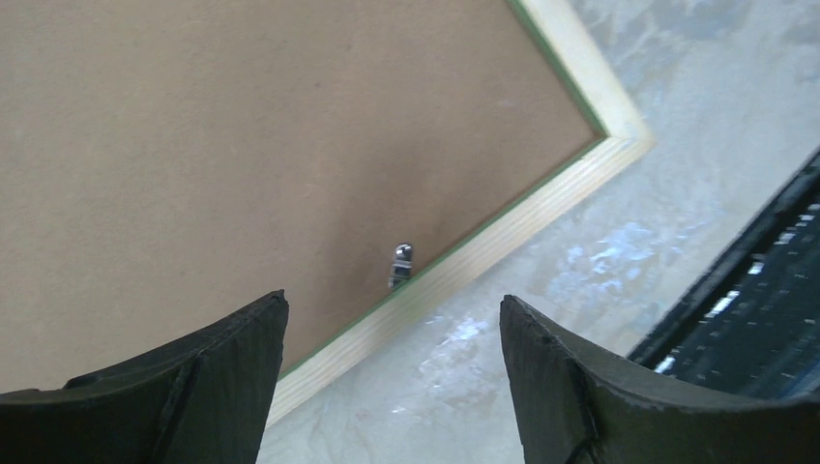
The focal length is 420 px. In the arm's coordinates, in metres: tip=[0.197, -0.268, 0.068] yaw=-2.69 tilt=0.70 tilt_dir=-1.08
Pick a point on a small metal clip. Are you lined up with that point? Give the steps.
Small metal clip: pixel (401, 264)
Going straight down, the gripper lands at: (400, 276)
Gap right in the image ≈ 0.000 m
Gap up in the image ≈ 0.005 m
Image right, in the arm's axes = (cos(yaw), sin(yaw)) = (cos(-2.69), sin(-2.69)) = (-0.900, -0.436)
Image up, in the arm's axes = (-sin(yaw), cos(yaw)) = (0.436, -0.900)
Move = gap right × image right + gap up × image up = 0.000 × (-0.900, -0.436) + 0.005 × (0.436, -0.900) = (0.002, -0.005) m
Goal = tip + move = (0.197, -0.268) + (0.002, -0.005) = (0.199, -0.273) m
Distance to move = √(0.002² + (-0.005)²) = 0.005 m
Lined up (within 0.02 m)? 0.005 < 0.02, so yes
